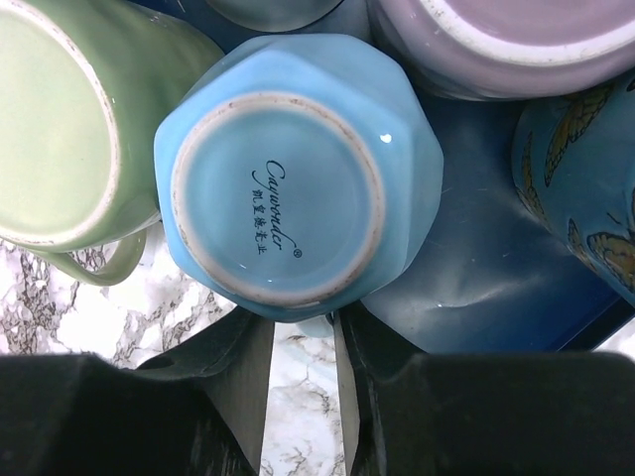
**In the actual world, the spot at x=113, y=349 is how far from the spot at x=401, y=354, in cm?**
About 24.0 centimeters apart.

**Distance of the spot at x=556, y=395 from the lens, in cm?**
I'd say 3.2 centimeters.

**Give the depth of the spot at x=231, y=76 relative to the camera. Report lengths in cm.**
Roughly 7.1 centimeters from the viewpoint.

